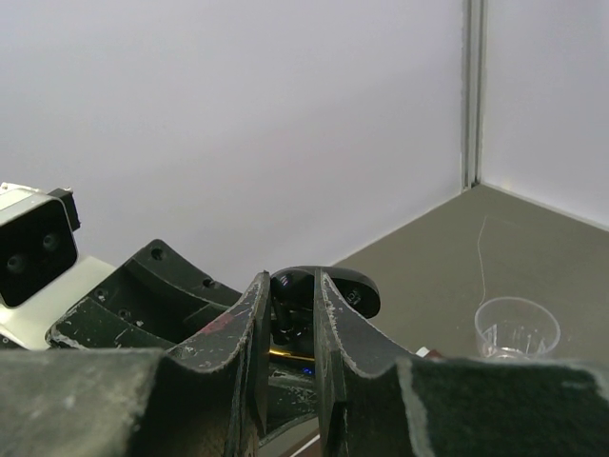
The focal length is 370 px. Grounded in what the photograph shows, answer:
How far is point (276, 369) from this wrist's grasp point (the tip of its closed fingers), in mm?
39

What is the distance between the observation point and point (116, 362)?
0.033m

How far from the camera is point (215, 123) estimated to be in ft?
1.806

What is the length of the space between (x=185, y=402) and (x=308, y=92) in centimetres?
61.3

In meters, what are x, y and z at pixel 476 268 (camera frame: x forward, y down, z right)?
(0.617, 0.061, 0.286)

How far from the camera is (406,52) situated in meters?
0.655

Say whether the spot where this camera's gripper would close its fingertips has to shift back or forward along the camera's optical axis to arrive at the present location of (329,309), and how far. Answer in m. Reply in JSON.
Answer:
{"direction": "back", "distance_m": 0.046}

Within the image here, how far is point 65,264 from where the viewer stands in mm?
185

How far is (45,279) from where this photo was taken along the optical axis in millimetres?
176

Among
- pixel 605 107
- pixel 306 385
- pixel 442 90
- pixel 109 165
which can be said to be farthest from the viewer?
pixel 442 90

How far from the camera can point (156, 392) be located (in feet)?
0.104

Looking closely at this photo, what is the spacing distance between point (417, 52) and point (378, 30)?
0.097m

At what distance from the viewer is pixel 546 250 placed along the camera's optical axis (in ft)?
2.018

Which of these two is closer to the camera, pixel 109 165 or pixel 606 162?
pixel 109 165

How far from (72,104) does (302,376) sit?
1.540 feet

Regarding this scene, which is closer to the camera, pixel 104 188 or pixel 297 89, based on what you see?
pixel 104 188

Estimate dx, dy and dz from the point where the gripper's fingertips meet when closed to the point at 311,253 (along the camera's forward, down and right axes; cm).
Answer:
(59.0, 2.4, 1.8)

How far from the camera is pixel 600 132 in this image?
59.9cm

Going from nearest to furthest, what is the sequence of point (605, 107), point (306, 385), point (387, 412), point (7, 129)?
point (387, 412) < point (306, 385) < point (7, 129) < point (605, 107)

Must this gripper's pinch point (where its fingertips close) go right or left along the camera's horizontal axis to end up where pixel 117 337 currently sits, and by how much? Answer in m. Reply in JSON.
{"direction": "left", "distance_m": 0.077}

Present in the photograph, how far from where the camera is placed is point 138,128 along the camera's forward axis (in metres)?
0.504

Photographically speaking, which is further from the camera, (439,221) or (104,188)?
(439,221)

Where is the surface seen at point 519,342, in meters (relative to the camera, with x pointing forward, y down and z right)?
(0.454, 0.136, 0.264)

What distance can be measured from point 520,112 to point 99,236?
0.763 meters

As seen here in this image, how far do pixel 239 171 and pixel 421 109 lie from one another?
1.250 feet

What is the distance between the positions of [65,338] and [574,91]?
760 mm

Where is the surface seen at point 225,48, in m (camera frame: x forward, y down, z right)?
(0.515, -0.255, -0.110)
